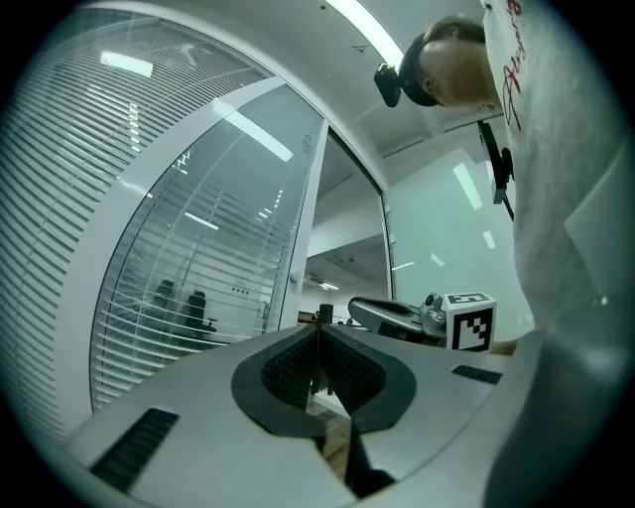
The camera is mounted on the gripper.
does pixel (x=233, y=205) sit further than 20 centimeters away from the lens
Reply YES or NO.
YES
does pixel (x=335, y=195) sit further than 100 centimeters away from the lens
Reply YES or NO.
YES
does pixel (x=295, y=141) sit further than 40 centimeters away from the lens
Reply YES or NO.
YES
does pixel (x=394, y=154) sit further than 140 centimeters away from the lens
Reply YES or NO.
YES
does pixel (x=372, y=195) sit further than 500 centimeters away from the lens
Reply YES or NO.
NO
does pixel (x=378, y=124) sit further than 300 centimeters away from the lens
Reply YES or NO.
NO
